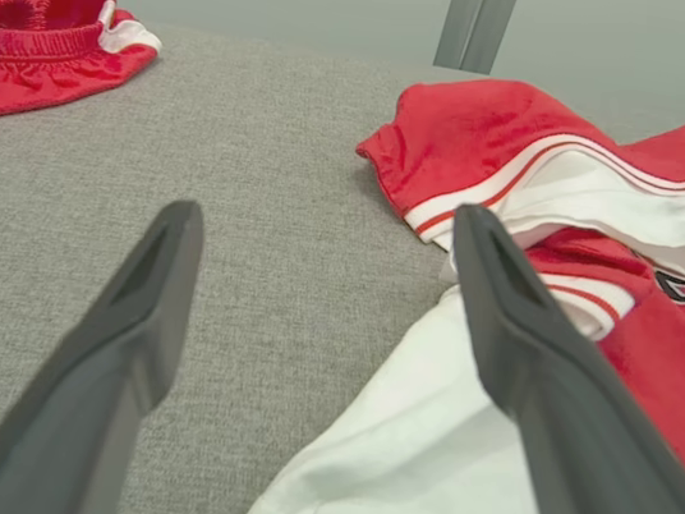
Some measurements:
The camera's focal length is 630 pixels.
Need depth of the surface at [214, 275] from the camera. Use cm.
The camera is 24.3 cm from the surface at [214, 275].
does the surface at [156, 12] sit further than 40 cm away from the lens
yes
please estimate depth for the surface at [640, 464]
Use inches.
It's about 2.6 in away.
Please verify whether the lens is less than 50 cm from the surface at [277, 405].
yes
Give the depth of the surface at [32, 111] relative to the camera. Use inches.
Its depth is about 11.9 in.
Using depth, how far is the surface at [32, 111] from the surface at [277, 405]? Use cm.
20.6 cm
